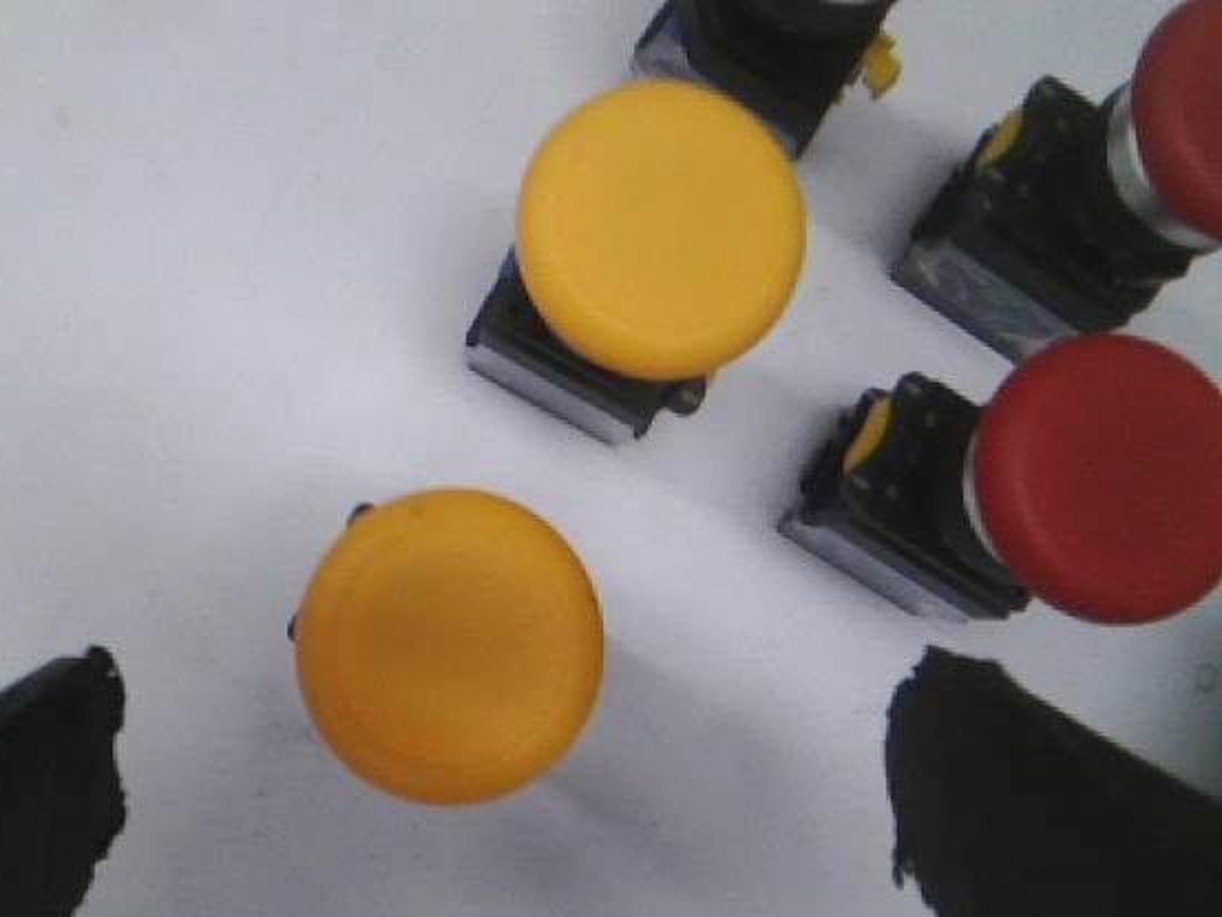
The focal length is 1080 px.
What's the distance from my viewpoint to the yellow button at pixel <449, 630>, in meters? roughly 0.131 meters
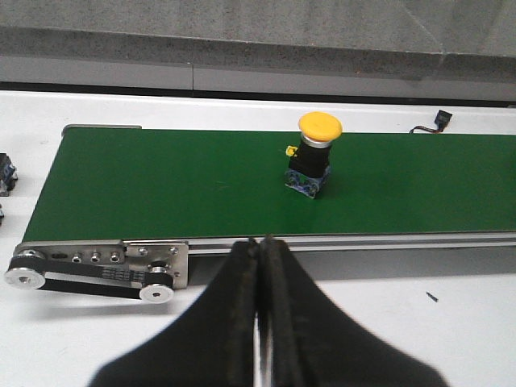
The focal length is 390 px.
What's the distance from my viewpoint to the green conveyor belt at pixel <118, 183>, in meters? roughly 0.366 meters
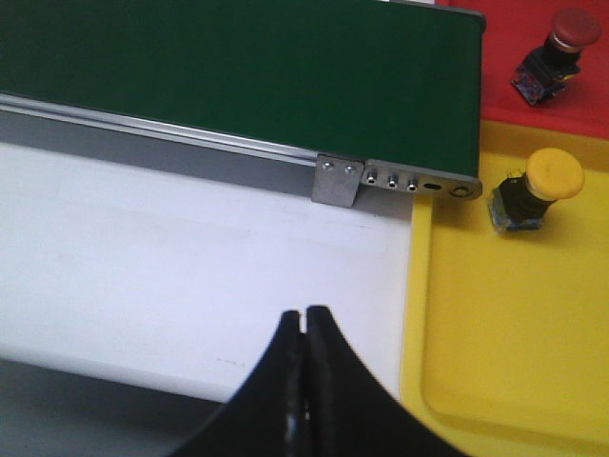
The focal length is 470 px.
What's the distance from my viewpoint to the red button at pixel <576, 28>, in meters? roughly 0.363 meters
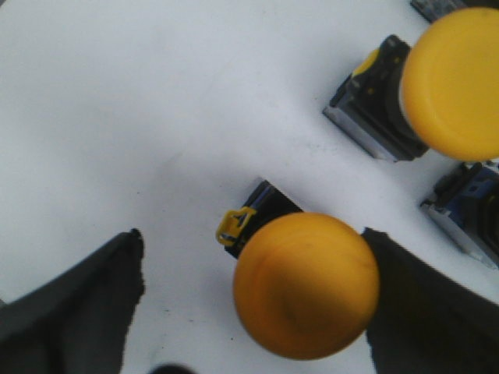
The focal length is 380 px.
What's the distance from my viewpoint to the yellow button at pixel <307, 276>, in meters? roughly 0.096 meters
